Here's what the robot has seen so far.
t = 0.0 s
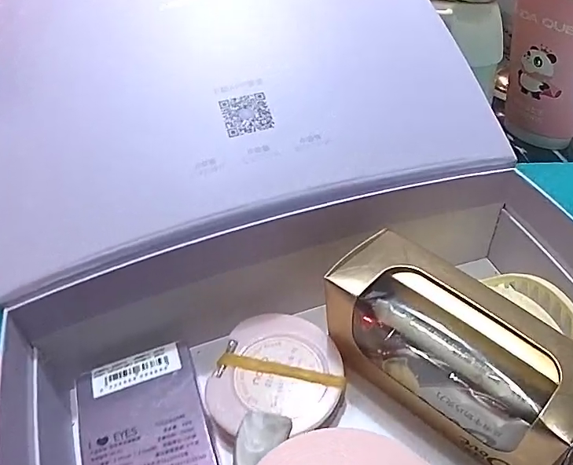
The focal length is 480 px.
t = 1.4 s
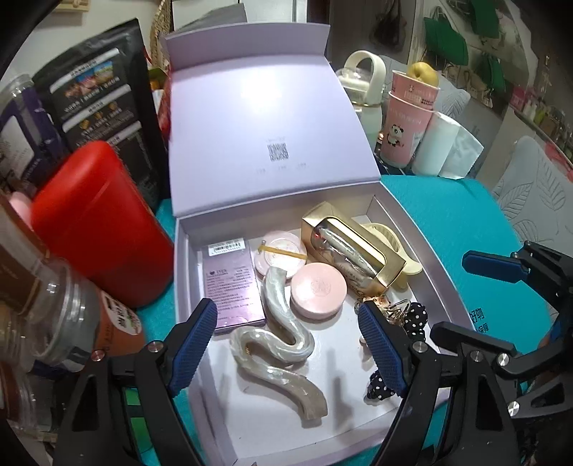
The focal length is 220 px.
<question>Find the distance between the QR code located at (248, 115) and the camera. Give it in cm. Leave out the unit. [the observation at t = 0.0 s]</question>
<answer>19</answer>
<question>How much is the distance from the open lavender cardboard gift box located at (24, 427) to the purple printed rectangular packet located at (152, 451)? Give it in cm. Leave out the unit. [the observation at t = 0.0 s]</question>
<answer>5</answer>
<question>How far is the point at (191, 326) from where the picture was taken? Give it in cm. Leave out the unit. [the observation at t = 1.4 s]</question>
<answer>9</answer>
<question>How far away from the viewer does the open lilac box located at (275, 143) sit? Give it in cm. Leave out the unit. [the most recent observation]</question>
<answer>21</answer>
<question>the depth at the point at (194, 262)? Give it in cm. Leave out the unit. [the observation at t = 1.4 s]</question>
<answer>21</answer>
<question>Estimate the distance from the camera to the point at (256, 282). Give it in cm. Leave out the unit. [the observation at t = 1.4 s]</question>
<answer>21</answer>
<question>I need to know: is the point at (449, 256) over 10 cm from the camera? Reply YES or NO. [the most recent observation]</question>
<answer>YES</answer>
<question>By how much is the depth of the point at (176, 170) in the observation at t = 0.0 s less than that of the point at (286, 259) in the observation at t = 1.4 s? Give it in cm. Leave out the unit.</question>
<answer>4</answer>
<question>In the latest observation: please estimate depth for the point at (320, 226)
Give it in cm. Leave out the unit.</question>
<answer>20</answer>
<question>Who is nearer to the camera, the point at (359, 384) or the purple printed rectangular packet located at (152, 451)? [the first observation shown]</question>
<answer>purple printed rectangular packet located at (152, 451)</answer>
